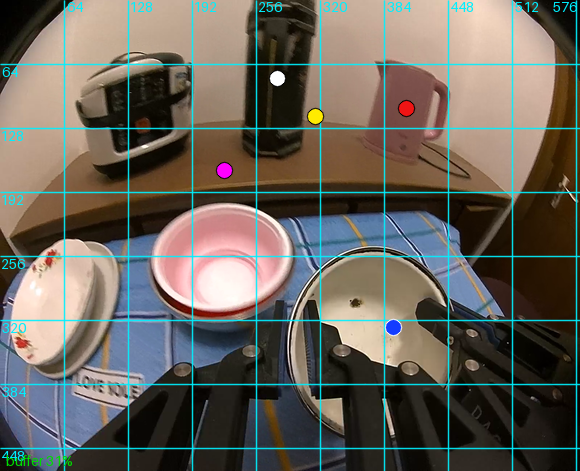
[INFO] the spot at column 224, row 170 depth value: 0.30 m
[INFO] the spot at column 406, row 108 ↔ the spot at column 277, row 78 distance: 0.28 m
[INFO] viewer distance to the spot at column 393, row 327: 0.14 m
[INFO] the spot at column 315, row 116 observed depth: 0.59 m
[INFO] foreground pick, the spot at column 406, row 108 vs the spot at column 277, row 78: the spot at column 277, row 78
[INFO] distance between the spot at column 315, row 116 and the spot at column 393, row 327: 0.65 m
